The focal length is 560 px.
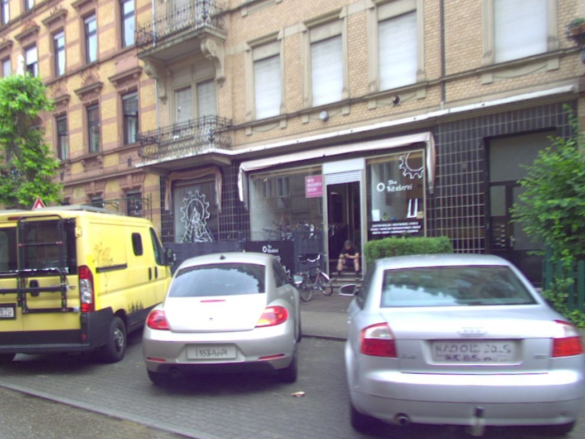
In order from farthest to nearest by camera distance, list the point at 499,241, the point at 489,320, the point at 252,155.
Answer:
the point at 252,155 → the point at 499,241 → the point at 489,320

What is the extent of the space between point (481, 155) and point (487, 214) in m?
1.32

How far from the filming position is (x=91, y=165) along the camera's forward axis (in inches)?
885

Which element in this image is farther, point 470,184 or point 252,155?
point 252,155

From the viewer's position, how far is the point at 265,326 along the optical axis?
6.04 m

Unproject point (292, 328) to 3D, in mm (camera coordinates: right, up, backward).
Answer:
(-6, -1155, -6083)

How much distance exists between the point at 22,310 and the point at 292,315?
3561mm

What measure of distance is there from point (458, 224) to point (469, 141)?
189 centimetres

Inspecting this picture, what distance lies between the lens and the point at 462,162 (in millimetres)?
13745

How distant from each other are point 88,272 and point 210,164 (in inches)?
430

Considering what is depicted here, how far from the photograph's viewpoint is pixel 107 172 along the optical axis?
21.7 meters

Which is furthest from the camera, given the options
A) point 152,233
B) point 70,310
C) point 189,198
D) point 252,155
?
point 189,198

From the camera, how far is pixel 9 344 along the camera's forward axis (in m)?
6.87

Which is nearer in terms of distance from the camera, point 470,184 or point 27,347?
point 27,347

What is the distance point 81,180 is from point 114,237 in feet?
53.2

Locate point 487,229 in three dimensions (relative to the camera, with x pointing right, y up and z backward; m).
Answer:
(4.45, -0.26, -13.52)

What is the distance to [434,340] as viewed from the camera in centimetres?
383

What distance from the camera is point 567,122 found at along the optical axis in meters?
12.6

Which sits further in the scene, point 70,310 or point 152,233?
point 152,233

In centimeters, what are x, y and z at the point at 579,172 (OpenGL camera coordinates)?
(464, 72, -981)

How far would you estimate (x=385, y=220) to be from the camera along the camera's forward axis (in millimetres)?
15103

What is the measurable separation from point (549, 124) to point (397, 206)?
15.8 ft

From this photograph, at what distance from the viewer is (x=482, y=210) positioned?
44.2 ft
